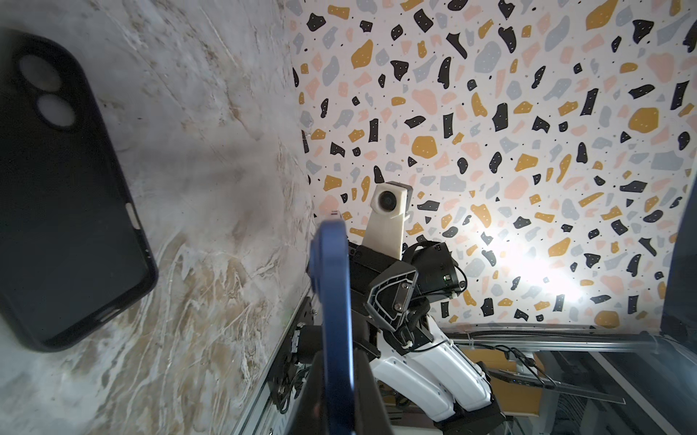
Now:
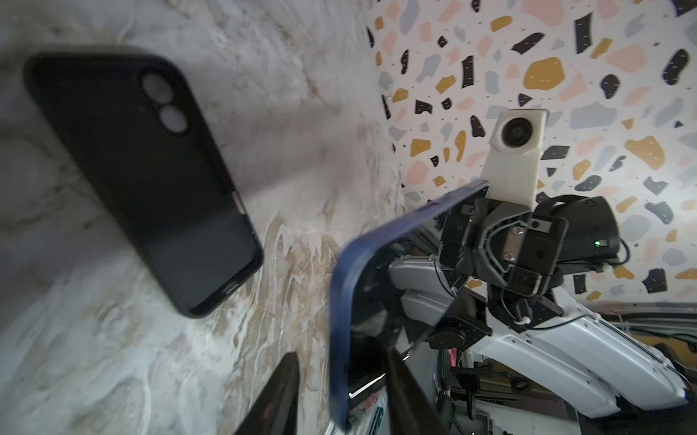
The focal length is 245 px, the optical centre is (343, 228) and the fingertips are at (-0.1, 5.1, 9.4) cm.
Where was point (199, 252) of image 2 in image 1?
[68, 270]
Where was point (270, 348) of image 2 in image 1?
[151, 385]
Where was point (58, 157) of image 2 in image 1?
out of view
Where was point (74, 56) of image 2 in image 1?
out of view
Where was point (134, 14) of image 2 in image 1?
out of view
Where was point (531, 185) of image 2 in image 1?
[398, 240]
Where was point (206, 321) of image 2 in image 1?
[65, 356]
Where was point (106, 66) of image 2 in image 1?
out of view
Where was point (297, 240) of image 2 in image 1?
[200, 262]
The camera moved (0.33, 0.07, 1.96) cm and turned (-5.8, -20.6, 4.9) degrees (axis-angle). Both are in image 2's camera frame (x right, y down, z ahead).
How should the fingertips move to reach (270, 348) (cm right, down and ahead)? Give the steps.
Match in image 1: (151, 385)
Lens distortion: small, but non-square pixels can throw off triangulation
Estimated depth ≈ 21.9 cm
Right of the camera ≈ -6.5 cm
Down from the camera ≈ 10.0 cm
From the fingertips = (right, down, depth) - fingertips = (-6.5, 10.0, 21.9) - (-0.1, 5.1, 9.4) = (-6.4, 4.9, 12.5) cm
Is that point where the fingertips would close? no
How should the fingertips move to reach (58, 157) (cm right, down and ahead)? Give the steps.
Match in image 1: out of view, so can't triangulate
Estimated depth ≈ 12.1 cm
Right of the camera = (x - centre x) × depth / focal length = (58 - 343) × 12.1 / 245 = -14.1 cm
Down from the camera = (y - centre y) × depth / focal length = (157 - 228) × 12.1 / 245 = -3.5 cm
From the fingertips = (right, down, depth) - fingertips = (-14.1, -3.5, 12.1) - (-0.1, 5.1, 9.4) = (-14.0, -8.6, 2.7) cm
Is that point where the fingertips would close? no
